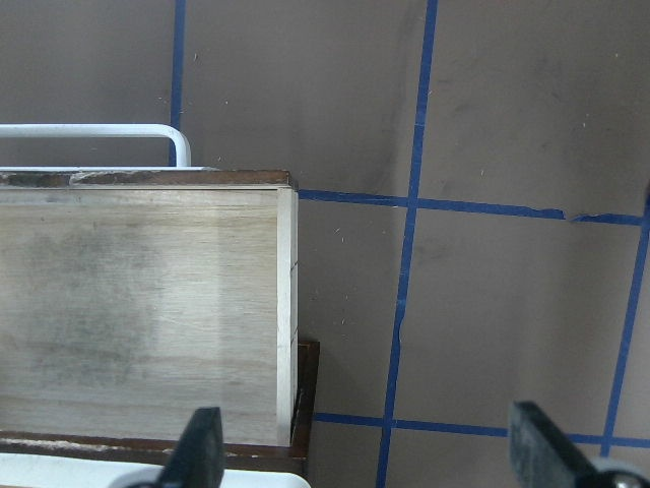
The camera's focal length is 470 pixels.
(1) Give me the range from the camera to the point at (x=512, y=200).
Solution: About 18.7 inches.
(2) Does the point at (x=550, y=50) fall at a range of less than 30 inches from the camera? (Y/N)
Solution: Y.
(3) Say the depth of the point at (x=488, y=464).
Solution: About 20.3 inches.
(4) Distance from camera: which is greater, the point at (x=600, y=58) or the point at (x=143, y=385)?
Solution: The point at (x=600, y=58).
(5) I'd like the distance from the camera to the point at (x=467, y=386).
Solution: About 19.8 inches.
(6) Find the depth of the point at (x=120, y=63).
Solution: About 18.2 inches.
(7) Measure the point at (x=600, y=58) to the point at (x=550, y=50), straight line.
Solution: About 1.9 inches.
